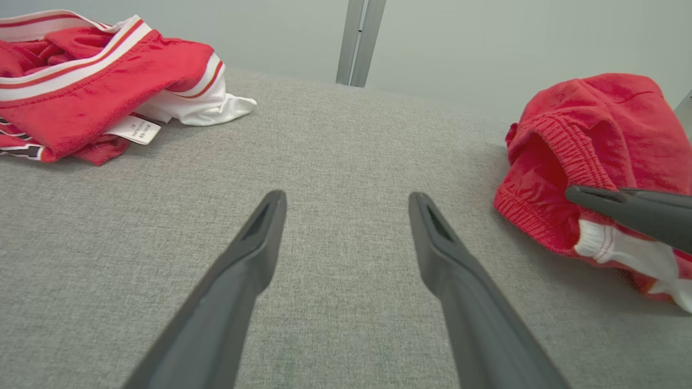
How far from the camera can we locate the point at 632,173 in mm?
189

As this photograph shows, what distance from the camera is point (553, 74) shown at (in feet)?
2.549

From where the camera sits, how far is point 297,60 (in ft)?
2.309

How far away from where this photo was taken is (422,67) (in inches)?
29.13

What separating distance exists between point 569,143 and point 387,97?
0.836 feet

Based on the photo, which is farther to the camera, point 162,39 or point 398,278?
point 162,39

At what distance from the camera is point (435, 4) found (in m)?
0.648

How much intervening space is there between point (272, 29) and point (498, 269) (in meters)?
0.663

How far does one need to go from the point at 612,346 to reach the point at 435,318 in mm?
117

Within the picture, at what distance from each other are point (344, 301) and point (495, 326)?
0.401ft

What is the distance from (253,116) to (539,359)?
11.44 inches

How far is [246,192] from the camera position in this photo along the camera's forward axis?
0.218 meters

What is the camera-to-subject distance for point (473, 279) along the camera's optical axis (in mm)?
73

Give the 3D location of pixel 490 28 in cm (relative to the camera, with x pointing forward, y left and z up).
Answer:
(68.9, -33.2, 38.2)

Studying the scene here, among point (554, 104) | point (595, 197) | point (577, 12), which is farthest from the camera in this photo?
point (577, 12)

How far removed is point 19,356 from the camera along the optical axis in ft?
0.422

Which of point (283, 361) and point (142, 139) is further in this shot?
point (142, 139)

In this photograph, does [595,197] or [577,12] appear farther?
[577,12]

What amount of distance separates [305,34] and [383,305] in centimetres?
65.5

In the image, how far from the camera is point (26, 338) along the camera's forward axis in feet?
0.439

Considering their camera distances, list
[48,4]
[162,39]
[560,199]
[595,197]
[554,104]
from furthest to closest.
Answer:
[48,4] > [162,39] > [554,104] > [560,199] > [595,197]

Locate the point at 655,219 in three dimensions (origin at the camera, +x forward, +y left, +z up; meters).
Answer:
(0.155, -0.160, -0.013)

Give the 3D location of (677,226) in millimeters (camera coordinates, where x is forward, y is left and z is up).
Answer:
(148, -164, -16)
